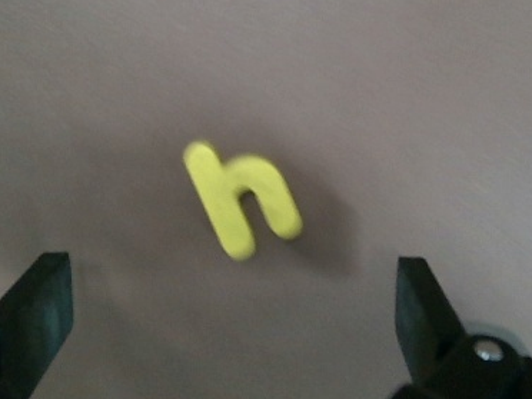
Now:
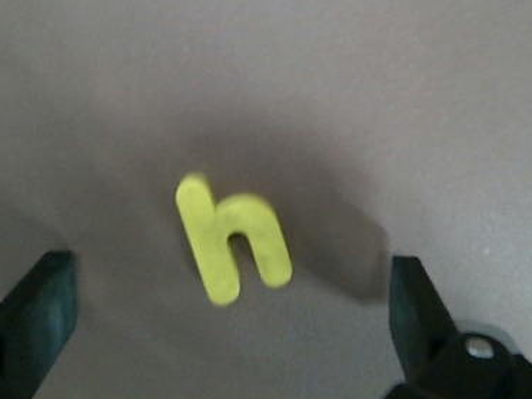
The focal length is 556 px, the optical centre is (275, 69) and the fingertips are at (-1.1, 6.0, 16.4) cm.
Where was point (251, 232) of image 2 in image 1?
[259, 188]
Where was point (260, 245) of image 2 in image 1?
[269, 199]
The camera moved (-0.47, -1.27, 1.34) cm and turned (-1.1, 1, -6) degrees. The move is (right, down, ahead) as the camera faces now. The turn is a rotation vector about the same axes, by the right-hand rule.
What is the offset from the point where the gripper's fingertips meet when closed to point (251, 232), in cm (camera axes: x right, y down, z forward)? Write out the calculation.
In image 1: (259, 188)
Lens distortion: small
Without the rotation = (259, 188) rotated by (1.1, -1, 6) degrees = (238, 174)
Disparity in y = 174 - 232 = -58 px
Pixels from centre = 174 - 69 = 105 px
Depth = (focal length · move down - pixels from centre · move ahead) / disparity = (556 · (-1.27) - 105 · 1.34) / (-58) = (-706.12 - 140.7) / (-58) = -846.82 / (-58) = 14.6 cm
Right of the camera = (x - centre x) · depth / focal length = (251 - 275) · 14.6 / 556 = -0.6 cm
Down from the camera = (y - centre y) · depth / focal length = (232 - 69) · 14.6 / 556 = 4.3 cm
From the fingertips = (right, down, depth) - fingertips = (-0.6, 4.3, 14.6) - (-1.1, 6.0, 16.4) = (0.5, -1.7, -1.8) cm
Is that point where the fingertips would close? no
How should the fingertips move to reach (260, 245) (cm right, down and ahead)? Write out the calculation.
In image 1: (269, 199)
Lens distortion: small
Without the rotation = (269, 199) rotated by (1.1, -1, 6) degrees = (246, 186)
Disparity in y = 186 - 245 = -59 px
Pixels from centre = 186 - 69 = 117 px
Depth = (focal length · move down - pixels from centre · move ahead) / disparity = (556 · (-1.27) - 117 · 1.34) / (-59) = (-706.12 - 156.78) / (-59) = -862.9 / (-59) = 14.6 cm
Right of the camera = (x - centre x) · depth / focal length = (260 - 275) · 14.6 / 556 = -0.4 cm
Down from the camera = (y - centre y) · depth / focal length = (245 - 69) · 14.6 / 556 = 4.6 cm
From the fingertips = (right, down, depth) - fingertips = (-0.4, 4.6, 14.6) - (-1.1, 6.0, 16.4) = (0.7, -1.4, -1.8) cm
Is that point where the fingertips would close? maybe
